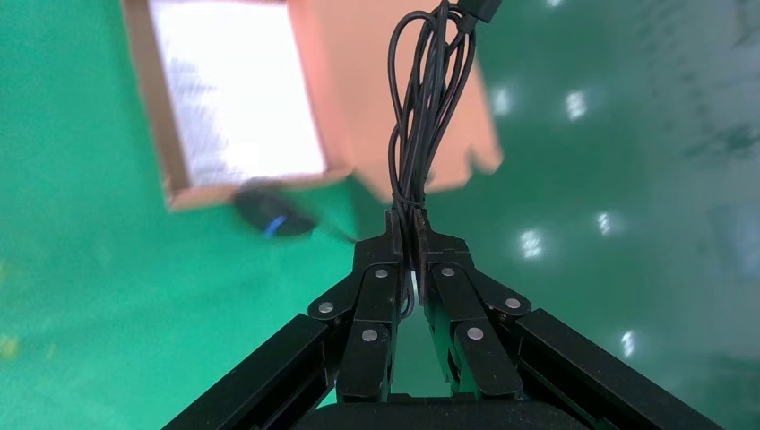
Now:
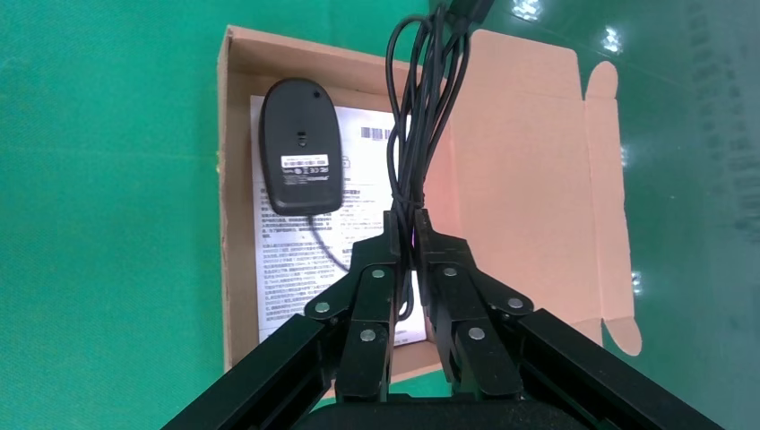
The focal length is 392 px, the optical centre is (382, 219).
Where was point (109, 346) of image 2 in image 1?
[103, 139]
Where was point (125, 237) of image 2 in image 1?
[102, 64]
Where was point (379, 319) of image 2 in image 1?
on the gripper
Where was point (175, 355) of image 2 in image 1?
[153, 151]
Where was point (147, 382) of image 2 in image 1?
[135, 167]
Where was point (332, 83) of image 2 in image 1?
out of view
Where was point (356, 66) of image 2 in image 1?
out of view
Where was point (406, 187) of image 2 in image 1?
on the gripper
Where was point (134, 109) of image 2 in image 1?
out of view
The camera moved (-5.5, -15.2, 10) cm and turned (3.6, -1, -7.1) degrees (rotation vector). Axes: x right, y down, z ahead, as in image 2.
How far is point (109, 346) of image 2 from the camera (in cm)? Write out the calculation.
Match in image 1: (103, 139)
Lens distortion: small
With the camera's turn undone = (103, 139) rotated by (-3.6, 1, 7.1) degrees = (127, 133)
Shift in y = 133 - 346 = -213 px
Pixels from centre = 133 - 219 = -86 px
Depth = (focal length * move down - pixels from centre * move ahead) / shift = (392 * (-15.2) - (-86) * 10) / (-213) = (-5958.4 - (-860)) / (-213) = -5098.4 / (-213) = 23.9 cm
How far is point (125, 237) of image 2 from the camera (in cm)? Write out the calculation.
Match in image 1: (102, 64)
Lens distortion: small
With the camera's turn undone = (102, 64) rotated by (-3.6, 1, 7.1) degrees = (138, 62)
Shift in y = 62 - 237 = -175 px
Pixels from centre = 62 - 219 = -157 px
Depth = (focal length * move down - pixels from centre * move ahead) / shift = (392 * (-15.2) - (-157) * 10) / (-175) = (-5958.4 - (-1570)) / (-175) = -4388.4 / (-175) = 25.1 cm
